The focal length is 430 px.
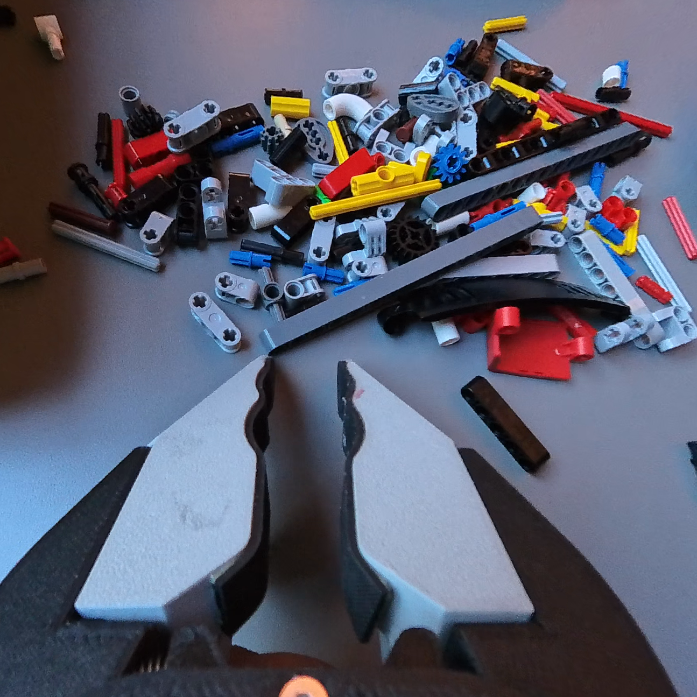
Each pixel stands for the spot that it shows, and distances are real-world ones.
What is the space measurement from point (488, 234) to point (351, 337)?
6.5cm

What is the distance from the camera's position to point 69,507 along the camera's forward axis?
0.397 feet

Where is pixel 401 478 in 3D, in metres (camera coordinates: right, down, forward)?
(0.010, 0.027, 0.085)

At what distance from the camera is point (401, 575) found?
0.214ft

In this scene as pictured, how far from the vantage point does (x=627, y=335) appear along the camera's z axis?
178 millimetres

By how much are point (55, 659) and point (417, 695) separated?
0.154 ft

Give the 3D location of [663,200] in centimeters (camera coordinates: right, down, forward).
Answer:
(14.4, -6.5, 22.8)

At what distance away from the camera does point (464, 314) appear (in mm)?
174

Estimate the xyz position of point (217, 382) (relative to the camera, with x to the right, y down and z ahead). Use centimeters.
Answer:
(-4.6, 1.3, 14.7)

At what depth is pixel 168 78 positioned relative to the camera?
191 millimetres

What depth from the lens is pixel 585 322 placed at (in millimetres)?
183

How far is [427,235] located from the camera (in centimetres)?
18.3

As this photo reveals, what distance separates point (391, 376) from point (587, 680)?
115mm

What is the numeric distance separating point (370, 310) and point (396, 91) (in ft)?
0.366

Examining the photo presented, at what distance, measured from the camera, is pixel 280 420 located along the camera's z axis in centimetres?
14.7

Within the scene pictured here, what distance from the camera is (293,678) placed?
0.047m
